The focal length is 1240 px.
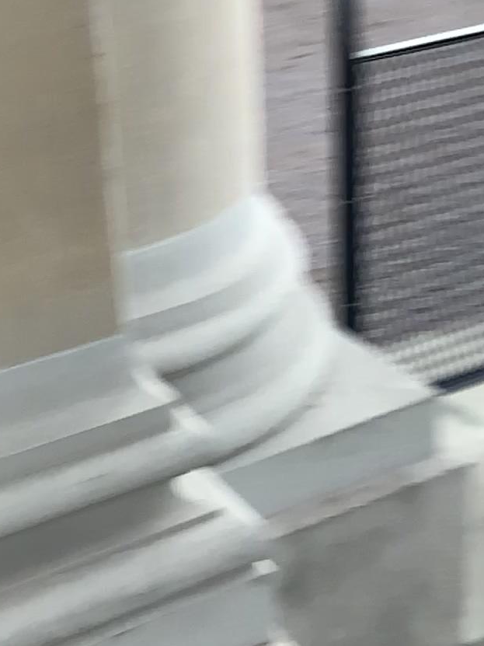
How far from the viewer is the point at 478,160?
215cm

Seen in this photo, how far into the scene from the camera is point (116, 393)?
134 cm

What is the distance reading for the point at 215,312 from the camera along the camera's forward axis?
5.19 feet

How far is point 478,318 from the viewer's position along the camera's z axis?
7.55ft

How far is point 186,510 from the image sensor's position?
4.56 feet

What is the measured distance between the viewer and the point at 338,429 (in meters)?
1.70

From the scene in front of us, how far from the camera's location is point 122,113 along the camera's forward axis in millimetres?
1232

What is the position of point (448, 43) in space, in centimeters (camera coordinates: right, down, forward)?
(33, -45, 202)

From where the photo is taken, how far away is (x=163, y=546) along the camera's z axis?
1366 mm

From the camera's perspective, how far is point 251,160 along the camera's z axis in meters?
1.59
